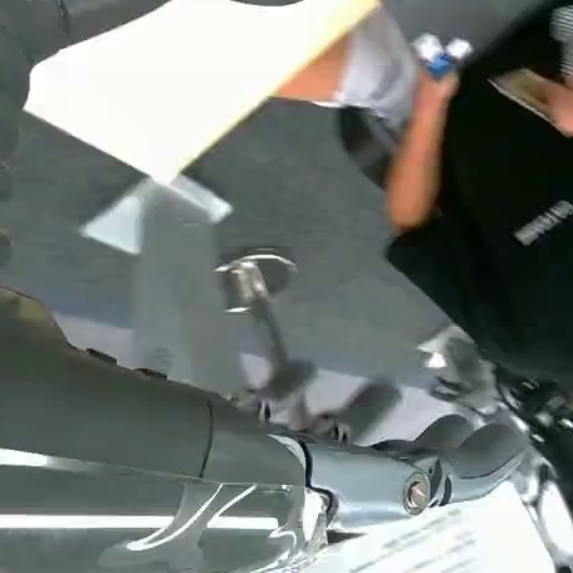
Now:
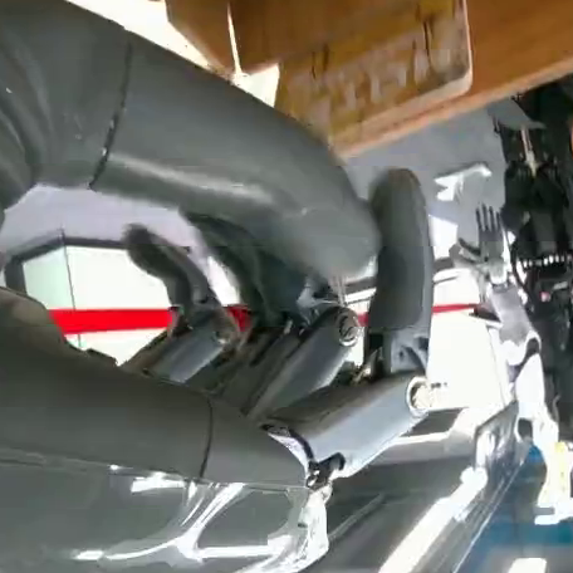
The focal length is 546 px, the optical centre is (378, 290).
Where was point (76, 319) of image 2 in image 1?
out of view
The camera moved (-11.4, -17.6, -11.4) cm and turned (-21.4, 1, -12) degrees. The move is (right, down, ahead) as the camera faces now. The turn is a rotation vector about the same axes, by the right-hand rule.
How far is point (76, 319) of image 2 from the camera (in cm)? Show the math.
In image 1: out of view, so can't triangulate
Estimated depth ≈ 98.7 cm
